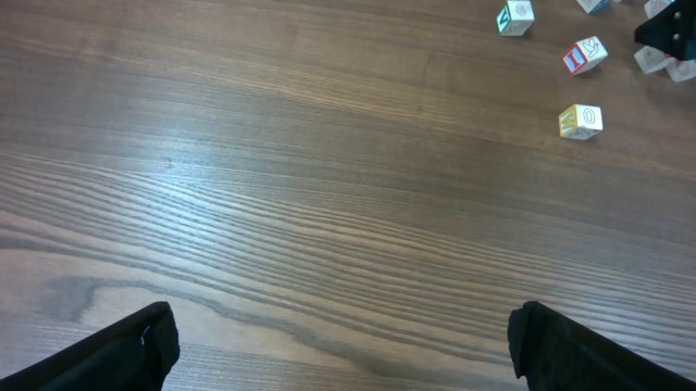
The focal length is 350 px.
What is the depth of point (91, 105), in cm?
38.2
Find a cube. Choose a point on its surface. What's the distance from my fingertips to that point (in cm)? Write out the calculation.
Where the fingertips would meet: at (345, 321), depth ~ 9.5 cm
Cube: at (581, 118), depth ~ 39.7 cm
Ahead = object depth - fingertip depth = 39.7 - 9.5 = 30.2 cm
Right of the fingertips ~ 26.5 cm
Down from the fingertips ~ -12.2 cm
Straight-line distance = sqrt(ahead**2 + right**2 + down**2) = sqrt(30.2**2 + 26.5**2 + (-12.2)**2) = 42.0 cm
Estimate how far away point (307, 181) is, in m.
0.38
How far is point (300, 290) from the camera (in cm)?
35.1
